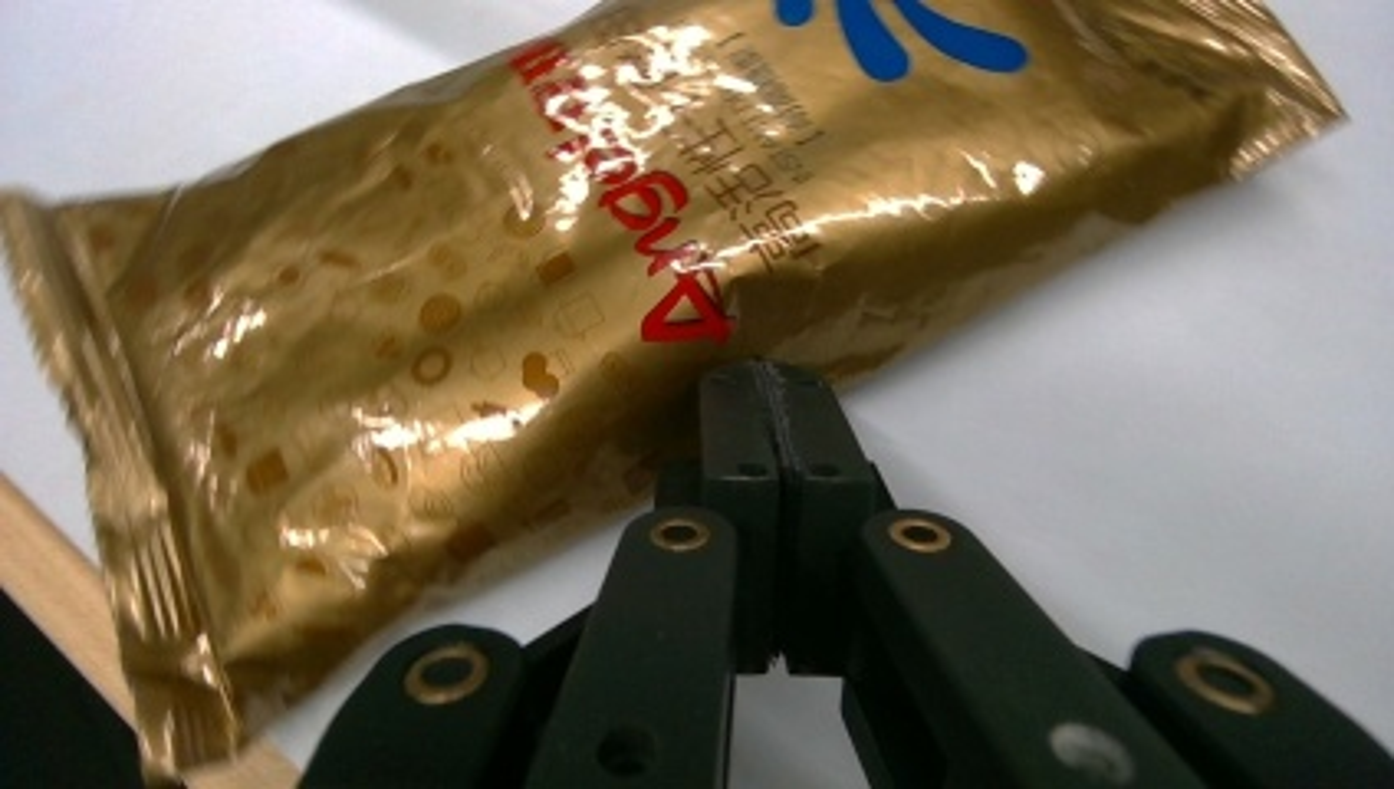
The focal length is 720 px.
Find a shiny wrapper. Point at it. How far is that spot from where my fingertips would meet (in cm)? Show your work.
Where the fingertips would meet: at (752, 436), depth ≈ 11.2 cm
Shiny wrapper: at (544, 297), depth ≈ 10.6 cm
Forward = object depth - fingertip depth = 10.6 - 11.2 = -0.6 cm
Right of the fingertips ≈ -3.1 cm
Down from the fingertips ≈ -2.1 cm
Straight-line distance = sqrt(forward^2 + right^2 + down^2) = sqrt((-0.6)^2 + (-3.1)^2 + (-2.1)^2) = 3.8 cm
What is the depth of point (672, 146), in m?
0.115
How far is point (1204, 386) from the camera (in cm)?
15.3
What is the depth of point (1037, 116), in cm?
11.6
